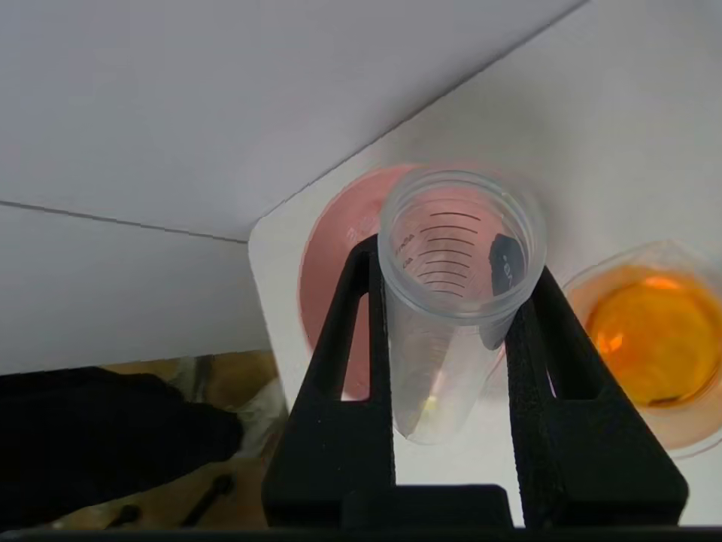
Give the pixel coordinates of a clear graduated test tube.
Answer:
(443, 354)

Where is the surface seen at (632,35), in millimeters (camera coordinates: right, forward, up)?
(171, 290, 149)

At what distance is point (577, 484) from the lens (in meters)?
0.063

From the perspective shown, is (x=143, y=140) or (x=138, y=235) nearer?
(x=143, y=140)

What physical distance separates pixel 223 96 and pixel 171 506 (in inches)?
62.90

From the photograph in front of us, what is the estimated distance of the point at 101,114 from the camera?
0.279 metres

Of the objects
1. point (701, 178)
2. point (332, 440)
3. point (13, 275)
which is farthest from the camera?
point (13, 275)

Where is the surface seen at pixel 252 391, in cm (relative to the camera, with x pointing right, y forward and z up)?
(-31.8, 147.0, -35.7)

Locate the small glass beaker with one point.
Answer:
(661, 339)

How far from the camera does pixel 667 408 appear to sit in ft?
0.870

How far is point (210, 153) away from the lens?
343mm

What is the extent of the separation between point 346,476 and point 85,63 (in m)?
0.258

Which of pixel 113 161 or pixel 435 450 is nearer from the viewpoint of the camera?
pixel 113 161

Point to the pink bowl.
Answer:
[323,286]

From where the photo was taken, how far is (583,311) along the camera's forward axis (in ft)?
0.956

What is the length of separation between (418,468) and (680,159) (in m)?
0.271

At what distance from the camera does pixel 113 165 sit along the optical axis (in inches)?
12.67

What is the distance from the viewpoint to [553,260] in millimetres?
309

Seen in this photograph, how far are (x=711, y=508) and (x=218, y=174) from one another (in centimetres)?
37.9

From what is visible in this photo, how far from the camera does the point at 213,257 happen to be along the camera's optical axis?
19.64 inches
